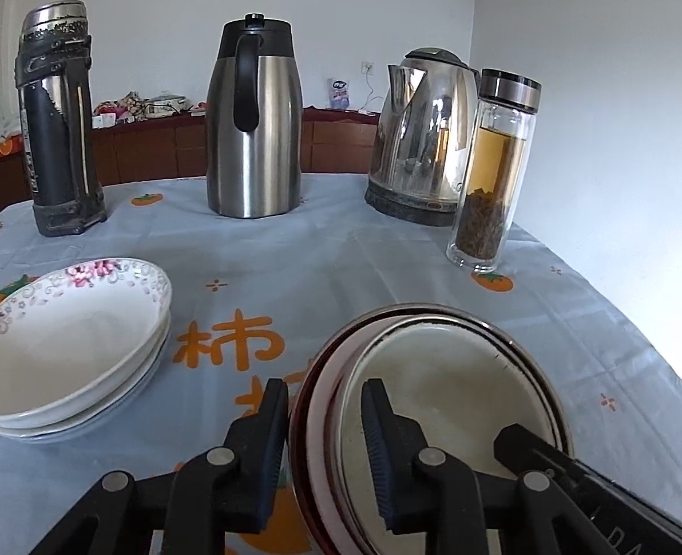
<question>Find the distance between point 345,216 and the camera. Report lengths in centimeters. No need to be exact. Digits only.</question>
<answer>46</answer>
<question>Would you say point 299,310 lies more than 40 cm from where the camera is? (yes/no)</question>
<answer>no</answer>
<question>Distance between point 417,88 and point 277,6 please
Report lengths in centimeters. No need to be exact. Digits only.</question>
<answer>213</answer>
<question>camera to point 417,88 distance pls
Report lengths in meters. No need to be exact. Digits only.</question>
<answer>0.40</answer>
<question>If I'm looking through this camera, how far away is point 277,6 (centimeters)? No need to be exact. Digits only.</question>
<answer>178</answer>
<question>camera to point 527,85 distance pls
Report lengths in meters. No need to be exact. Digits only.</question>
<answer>0.27</answer>
